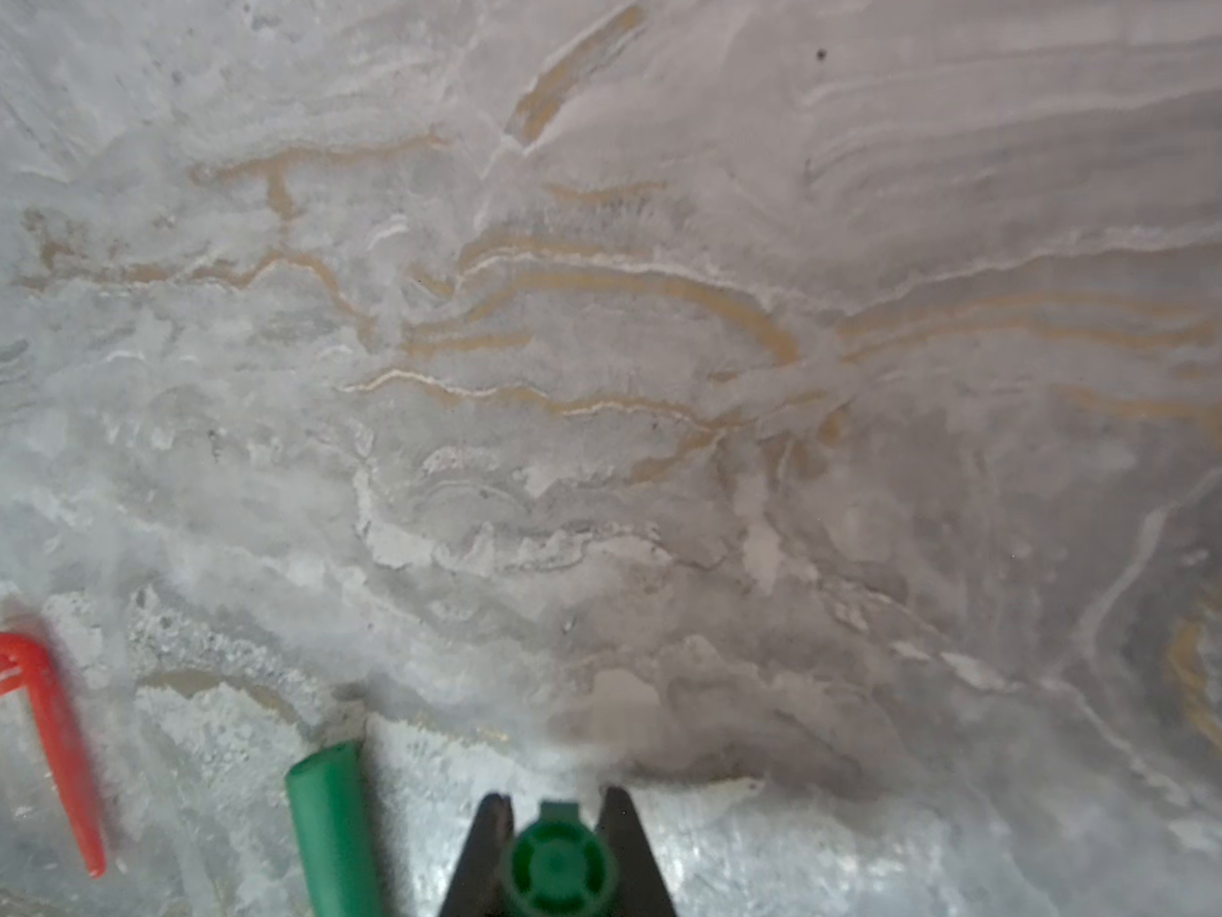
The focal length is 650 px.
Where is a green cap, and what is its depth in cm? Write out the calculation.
Pixel: (324, 788)
Opposite edges: (306, 882), (377, 871)
Apparent size = √((377 - 306)² + (882 - 871)²) = 72 px
Actual size ≈ 1.2 cm
Distance = focal length · actual size / apparent size = 650 · 1.2 / 72 = 10.8 cm
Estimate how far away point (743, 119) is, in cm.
9.0
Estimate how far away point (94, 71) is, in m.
0.118
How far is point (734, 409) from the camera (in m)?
0.095
